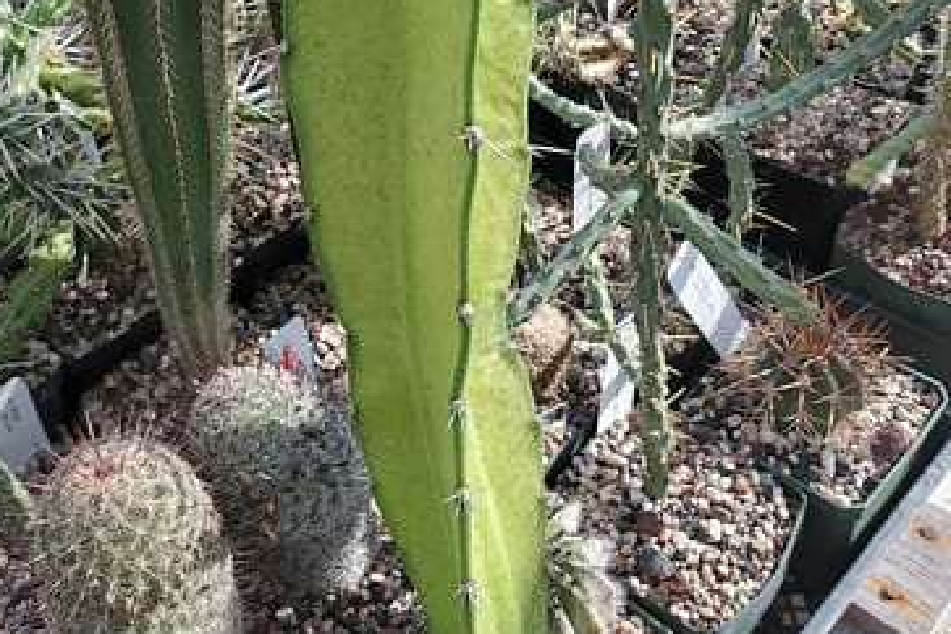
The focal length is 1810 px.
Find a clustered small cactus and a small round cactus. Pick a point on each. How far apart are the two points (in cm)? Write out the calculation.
Clustered small cactus: pixel (284, 478), depth ≈ 62.6 cm
Small round cactus: pixel (137, 590), depth ≈ 55.9 cm
Difference across the image ≈ 4.6 cm
Depth difference = 62.6 - 55.9 = 6.7 cm
Total distance = √(difference across the image² + depth difference²) = √(4.6² + 6.7²) = 8.1 cm
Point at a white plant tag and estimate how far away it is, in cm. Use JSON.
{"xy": [706, 299], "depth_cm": 70.9}
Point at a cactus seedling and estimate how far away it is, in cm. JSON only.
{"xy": [158, 27], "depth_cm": 64.7}
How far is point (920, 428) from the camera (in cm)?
70.9
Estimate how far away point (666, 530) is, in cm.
67.4
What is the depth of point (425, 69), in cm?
50.6
